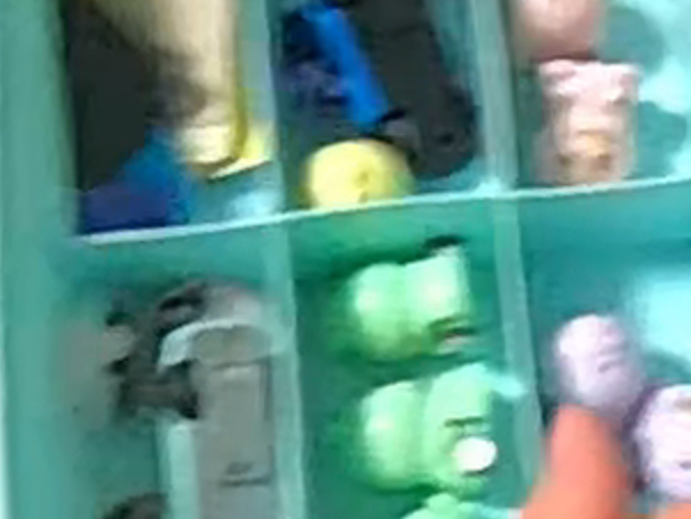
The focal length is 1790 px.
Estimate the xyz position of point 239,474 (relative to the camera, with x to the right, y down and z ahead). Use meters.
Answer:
(-0.025, 0.052, 0.444)

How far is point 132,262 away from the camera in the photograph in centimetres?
47.1

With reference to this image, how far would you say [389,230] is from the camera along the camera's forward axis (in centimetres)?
46.3

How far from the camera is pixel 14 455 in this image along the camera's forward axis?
1.355 feet

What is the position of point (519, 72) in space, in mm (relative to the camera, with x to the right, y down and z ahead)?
(47, -50, 477)

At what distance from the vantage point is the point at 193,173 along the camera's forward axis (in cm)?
49.2

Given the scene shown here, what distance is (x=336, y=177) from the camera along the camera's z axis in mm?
460

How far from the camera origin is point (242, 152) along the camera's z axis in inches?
19.47

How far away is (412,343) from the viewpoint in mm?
461

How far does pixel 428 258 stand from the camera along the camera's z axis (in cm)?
47.0

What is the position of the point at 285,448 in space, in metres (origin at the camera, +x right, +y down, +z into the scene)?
(-0.014, 0.045, 0.432)

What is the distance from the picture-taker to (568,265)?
47.6 cm

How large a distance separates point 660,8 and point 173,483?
0.630ft

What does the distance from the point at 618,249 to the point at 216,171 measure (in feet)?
0.363
